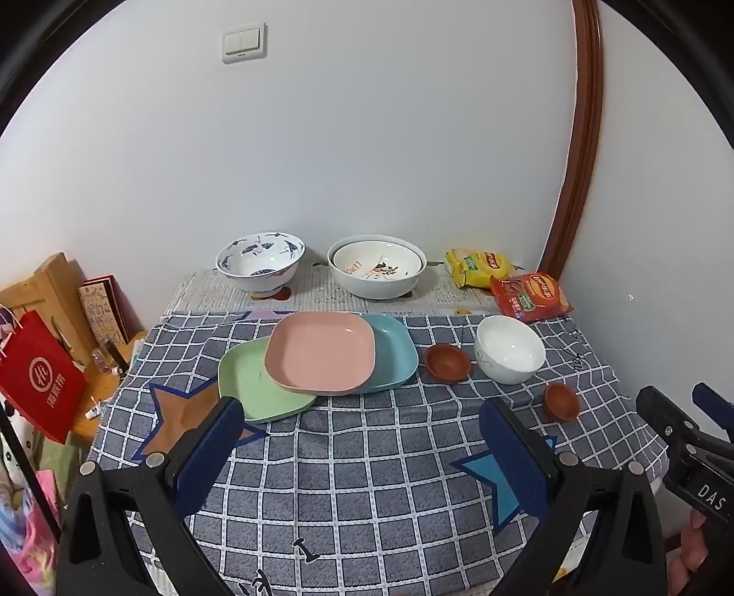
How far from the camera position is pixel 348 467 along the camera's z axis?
0.294 metres

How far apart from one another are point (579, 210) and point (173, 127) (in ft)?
3.282

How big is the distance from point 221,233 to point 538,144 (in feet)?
2.607

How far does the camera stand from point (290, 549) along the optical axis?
0.694ft

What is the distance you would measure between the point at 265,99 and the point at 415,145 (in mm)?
323

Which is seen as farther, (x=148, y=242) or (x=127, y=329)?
(x=127, y=329)

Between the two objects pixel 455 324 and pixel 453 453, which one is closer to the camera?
pixel 453 453

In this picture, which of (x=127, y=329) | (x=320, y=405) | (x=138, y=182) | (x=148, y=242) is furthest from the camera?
(x=127, y=329)

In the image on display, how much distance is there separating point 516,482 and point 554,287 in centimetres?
57.8

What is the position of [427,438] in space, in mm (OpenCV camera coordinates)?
(82, 151, 328)

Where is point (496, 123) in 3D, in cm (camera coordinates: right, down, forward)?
(30.1, -44.1, 46.8)

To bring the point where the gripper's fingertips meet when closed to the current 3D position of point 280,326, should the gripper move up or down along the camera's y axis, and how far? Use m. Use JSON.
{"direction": "up", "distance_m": 0.024}

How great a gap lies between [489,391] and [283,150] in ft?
1.893

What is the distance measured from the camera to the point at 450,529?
0.234 metres

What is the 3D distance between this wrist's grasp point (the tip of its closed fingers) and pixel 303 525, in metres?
0.219

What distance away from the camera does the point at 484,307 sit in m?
0.539

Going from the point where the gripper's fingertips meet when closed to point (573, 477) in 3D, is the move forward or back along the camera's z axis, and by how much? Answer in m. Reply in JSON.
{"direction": "back", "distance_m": 0.077}

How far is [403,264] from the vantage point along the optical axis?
59.6cm

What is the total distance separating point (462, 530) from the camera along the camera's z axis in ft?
0.763

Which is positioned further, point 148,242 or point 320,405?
point 148,242

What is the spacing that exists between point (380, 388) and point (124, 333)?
0.781 metres

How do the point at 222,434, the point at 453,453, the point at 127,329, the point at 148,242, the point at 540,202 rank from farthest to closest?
1. the point at 127,329
2. the point at 540,202
3. the point at 148,242
4. the point at 453,453
5. the point at 222,434

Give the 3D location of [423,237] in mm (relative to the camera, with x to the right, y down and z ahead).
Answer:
(144, -194, 640)

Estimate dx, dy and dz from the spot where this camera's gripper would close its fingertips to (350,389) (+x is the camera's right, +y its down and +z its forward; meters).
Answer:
(-0.013, 0.046, 0.186)

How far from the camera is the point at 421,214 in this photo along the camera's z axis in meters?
0.605

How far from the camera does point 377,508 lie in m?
0.257

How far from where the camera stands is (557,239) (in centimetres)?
62.8
